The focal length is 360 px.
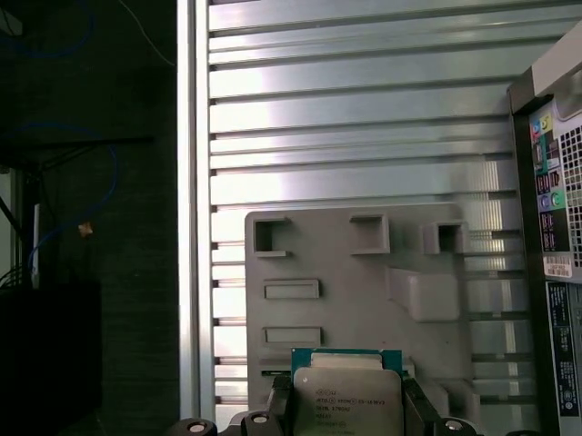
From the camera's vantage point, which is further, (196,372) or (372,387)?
(196,372)

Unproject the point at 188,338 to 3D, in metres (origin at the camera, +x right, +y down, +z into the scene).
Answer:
(-0.106, 0.119, 0.373)

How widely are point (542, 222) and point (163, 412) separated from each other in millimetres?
1371

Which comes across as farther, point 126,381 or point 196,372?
point 126,381

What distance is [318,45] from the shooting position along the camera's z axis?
0.392 m

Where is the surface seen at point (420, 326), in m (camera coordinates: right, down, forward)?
(0.128, 0.102, 0.354)

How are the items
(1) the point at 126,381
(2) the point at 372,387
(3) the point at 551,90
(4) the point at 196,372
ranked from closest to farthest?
1. (2) the point at 372,387
2. (3) the point at 551,90
3. (4) the point at 196,372
4. (1) the point at 126,381

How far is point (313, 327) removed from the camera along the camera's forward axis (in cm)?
35.7

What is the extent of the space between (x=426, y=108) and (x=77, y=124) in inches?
55.84

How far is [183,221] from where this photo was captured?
0.395 metres

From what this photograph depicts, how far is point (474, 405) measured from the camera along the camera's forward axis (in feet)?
1.007

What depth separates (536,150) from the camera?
1.090 ft

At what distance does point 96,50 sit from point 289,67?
53.20 inches

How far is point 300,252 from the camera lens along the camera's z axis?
0.364 m

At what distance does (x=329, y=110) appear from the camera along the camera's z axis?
386mm

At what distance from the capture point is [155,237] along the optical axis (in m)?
1.326

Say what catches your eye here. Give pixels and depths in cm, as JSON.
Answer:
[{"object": "cpu", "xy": [346, 397], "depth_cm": 14.1}]

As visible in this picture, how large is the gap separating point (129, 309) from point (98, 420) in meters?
0.419
